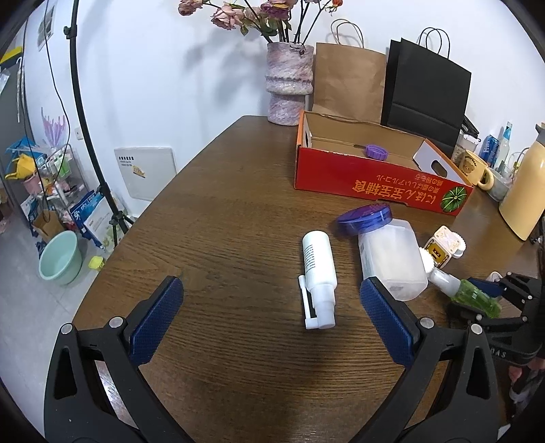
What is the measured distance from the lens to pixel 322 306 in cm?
15.7

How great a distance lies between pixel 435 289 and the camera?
0.592 ft

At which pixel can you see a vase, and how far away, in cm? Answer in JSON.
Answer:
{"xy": [290, 82], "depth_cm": 44.8}

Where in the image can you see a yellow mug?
[475, 169]

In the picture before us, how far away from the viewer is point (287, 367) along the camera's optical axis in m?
0.134

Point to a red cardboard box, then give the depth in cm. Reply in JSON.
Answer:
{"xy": [358, 181], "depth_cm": 27.8}

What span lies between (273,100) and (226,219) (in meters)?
0.418

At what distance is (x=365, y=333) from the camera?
0.505 ft

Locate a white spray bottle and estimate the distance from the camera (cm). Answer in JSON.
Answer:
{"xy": [318, 266], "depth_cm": 17.8}

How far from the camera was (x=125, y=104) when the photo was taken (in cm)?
66.2

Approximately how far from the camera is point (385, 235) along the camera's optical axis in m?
0.191

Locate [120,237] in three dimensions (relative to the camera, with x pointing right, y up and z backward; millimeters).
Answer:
(-607, -86, -678)

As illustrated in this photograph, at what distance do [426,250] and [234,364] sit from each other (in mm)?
245

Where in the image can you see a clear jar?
[392, 259]

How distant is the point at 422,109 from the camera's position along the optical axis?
40.6cm

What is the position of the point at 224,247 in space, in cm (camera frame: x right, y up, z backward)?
(-5.3, -3.5, -22.6)

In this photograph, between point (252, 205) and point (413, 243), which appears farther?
point (252, 205)

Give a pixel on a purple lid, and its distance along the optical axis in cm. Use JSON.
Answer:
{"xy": [376, 152], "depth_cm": 39.6}

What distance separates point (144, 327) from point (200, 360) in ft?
0.343

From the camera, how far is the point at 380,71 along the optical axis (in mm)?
417

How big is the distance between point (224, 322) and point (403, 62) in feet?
2.110

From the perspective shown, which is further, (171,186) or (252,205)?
(171,186)

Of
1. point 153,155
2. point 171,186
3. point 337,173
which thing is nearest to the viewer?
point 337,173
